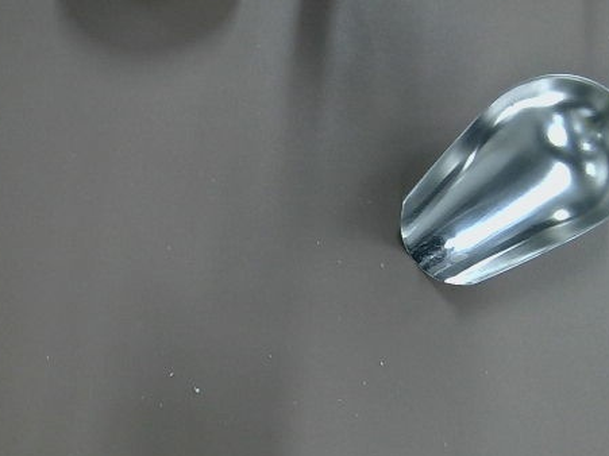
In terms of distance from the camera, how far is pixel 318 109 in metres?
0.430

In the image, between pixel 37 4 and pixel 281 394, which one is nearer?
pixel 281 394

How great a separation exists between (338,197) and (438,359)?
0.122 meters

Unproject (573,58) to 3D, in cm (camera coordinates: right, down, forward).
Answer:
(18.1, -11.4, 43.3)

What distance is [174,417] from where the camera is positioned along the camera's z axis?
1.272 feet

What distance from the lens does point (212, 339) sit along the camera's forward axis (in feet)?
1.305

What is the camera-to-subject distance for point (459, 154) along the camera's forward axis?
1.289ft

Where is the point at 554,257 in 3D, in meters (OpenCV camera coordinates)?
(0.159, 0.019, 0.404)

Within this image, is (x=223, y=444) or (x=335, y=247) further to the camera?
(x=335, y=247)

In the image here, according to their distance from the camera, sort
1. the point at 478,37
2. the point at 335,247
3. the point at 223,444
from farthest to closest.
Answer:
the point at 478,37 → the point at 335,247 → the point at 223,444

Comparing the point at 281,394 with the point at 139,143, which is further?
the point at 139,143

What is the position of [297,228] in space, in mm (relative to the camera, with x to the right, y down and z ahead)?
(-5, 1, 413)

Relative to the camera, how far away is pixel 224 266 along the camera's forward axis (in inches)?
16.07

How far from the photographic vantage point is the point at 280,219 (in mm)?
414

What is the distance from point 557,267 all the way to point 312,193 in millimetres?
163

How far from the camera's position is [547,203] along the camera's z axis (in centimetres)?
38.8

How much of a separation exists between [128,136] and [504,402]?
301 millimetres

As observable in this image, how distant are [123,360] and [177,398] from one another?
4.3cm

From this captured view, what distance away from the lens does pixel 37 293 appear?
0.407 meters

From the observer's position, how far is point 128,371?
395 mm

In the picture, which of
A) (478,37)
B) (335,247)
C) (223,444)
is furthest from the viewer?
(478,37)

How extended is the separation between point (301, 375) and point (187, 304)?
0.288ft

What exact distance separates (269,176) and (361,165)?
0.062 m
